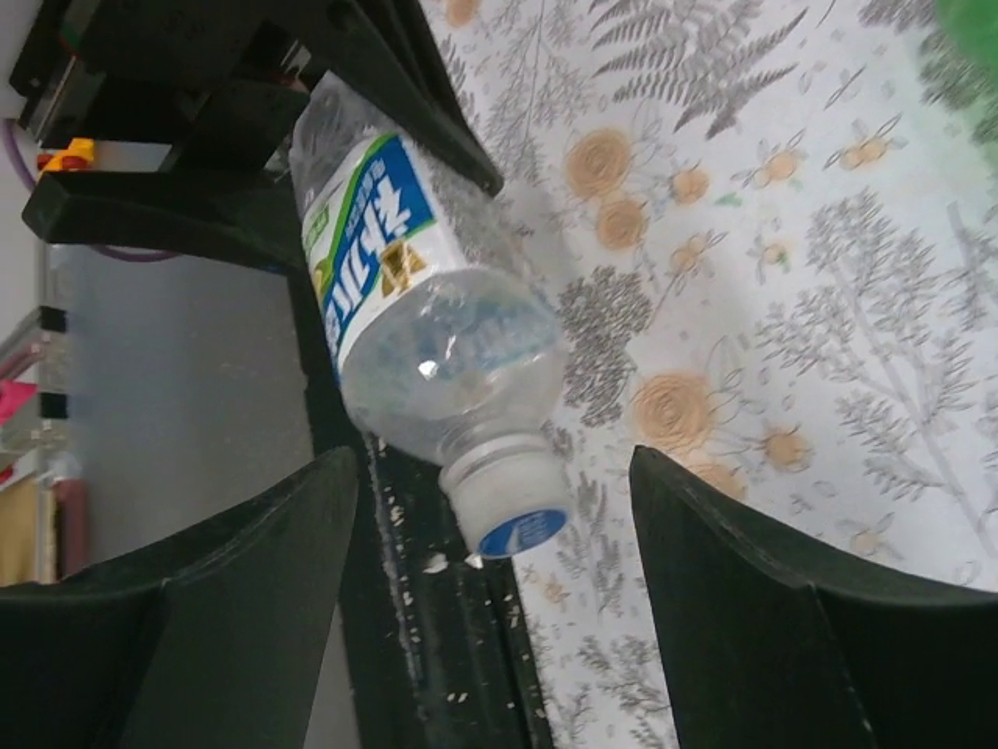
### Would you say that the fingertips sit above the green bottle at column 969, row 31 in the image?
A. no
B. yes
A.

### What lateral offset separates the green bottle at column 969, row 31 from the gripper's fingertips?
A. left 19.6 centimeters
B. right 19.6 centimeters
B.

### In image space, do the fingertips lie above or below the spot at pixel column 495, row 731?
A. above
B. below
A.

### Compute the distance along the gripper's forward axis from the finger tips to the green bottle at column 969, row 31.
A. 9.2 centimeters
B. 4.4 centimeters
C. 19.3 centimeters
C.

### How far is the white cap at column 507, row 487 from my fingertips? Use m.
0.008 meters.

